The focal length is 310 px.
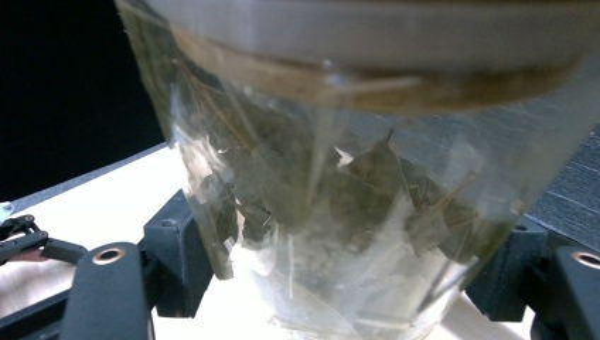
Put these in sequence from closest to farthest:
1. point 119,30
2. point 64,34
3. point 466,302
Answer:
1. point 466,302
2. point 64,34
3. point 119,30

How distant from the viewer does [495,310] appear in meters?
0.073

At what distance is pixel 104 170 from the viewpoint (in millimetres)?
1149

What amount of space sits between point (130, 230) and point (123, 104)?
0.846m

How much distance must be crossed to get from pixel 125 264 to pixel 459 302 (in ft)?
1.055

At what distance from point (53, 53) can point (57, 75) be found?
64 millimetres

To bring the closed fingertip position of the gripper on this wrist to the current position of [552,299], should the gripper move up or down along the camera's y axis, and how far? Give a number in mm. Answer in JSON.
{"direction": "down", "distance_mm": 19}

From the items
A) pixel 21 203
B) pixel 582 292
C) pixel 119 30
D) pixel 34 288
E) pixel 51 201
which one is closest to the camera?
pixel 582 292

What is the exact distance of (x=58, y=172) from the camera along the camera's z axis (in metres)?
1.063

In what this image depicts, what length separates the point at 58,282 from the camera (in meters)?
0.323

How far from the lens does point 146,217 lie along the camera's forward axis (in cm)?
38.9

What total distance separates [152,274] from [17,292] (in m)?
0.368

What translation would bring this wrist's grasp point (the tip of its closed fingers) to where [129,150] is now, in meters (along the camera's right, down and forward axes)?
(-0.661, -0.078, 1.062)

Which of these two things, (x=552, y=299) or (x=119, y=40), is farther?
(x=119, y=40)

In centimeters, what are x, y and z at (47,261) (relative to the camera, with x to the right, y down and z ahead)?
(-28.1, 10.2, 34.0)

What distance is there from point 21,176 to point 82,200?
33.56 inches

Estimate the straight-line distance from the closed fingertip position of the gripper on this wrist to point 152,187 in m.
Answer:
0.382

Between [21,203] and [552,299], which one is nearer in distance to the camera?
[552,299]

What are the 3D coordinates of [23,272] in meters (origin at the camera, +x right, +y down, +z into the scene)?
(-0.297, 0.111, 0.329)

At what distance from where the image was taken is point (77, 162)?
3.542 ft

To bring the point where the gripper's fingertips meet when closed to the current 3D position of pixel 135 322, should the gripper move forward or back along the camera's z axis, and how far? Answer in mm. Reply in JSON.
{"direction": "back", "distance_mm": 64}

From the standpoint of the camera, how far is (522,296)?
70 mm

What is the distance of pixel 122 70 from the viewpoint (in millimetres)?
998

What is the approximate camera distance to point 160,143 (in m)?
1.232

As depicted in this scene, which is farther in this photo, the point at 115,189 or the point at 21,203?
the point at 21,203

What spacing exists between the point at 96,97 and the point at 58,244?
0.852 metres

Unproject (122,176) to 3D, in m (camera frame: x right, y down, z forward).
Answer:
(-0.258, 0.010, 0.446)
